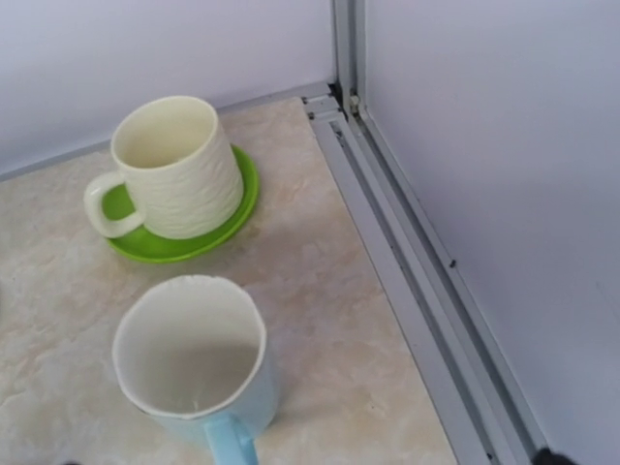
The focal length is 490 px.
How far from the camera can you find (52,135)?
0.518 m

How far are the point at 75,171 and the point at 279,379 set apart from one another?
0.324 metres

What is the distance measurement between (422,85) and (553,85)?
180mm

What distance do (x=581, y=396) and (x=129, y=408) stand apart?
0.315 m

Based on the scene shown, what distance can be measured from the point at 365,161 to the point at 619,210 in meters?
0.294

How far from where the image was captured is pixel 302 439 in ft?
1.050

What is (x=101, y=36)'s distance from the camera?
452mm

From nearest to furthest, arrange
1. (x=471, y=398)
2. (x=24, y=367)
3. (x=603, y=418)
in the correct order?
(x=603, y=418) < (x=471, y=398) < (x=24, y=367)

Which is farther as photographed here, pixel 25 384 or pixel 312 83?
pixel 312 83

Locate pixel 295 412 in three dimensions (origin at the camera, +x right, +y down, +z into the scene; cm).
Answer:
(-0.6, 12.5, 33.2)

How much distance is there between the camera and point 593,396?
275mm

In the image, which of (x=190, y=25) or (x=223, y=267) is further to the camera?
(x=190, y=25)

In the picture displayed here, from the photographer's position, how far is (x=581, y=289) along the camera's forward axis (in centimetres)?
26.6

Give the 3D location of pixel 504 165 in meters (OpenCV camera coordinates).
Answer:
(0.134, -0.045, 0.317)

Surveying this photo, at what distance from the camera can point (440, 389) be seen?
0.337m

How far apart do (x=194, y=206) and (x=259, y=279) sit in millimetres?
79

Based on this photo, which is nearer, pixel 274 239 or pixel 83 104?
pixel 274 239

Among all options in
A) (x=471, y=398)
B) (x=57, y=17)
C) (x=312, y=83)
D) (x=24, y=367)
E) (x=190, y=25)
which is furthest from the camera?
(x=312, y=83)

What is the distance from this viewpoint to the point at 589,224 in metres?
0.245

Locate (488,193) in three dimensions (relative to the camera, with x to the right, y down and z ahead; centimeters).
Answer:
(13.4, -2.9, 34.9)

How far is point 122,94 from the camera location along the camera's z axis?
508mm

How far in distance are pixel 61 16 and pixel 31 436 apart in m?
0.375

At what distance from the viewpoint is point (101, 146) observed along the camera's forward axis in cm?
52.1
